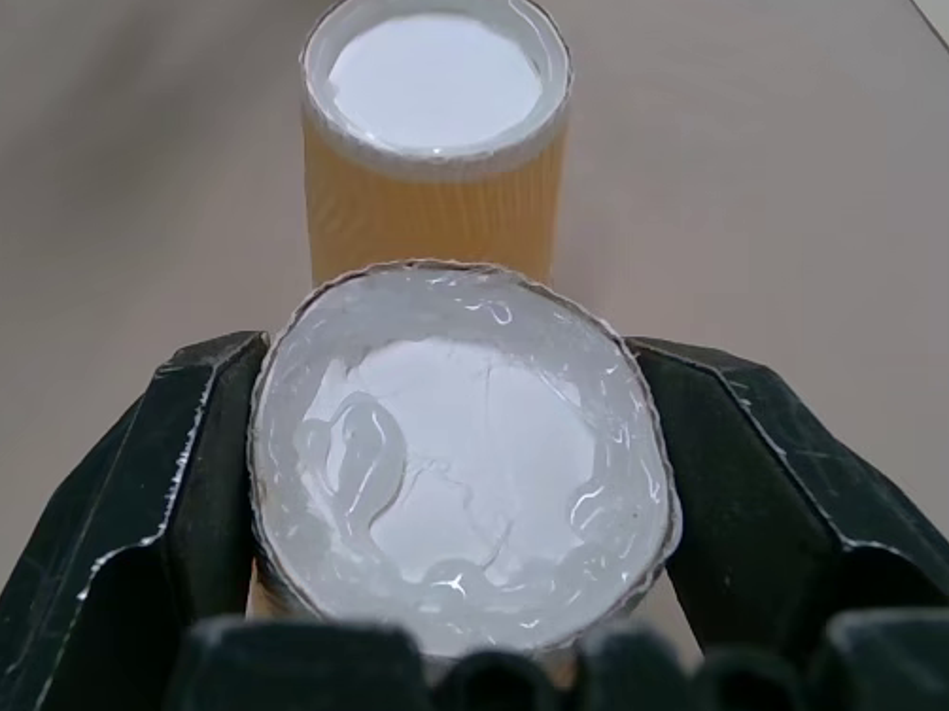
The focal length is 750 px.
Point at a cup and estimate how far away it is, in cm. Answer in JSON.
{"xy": [437, 76], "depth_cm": 15.1}
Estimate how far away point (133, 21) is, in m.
0.279
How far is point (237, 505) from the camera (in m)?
0.081
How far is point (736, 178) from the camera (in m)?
0.238
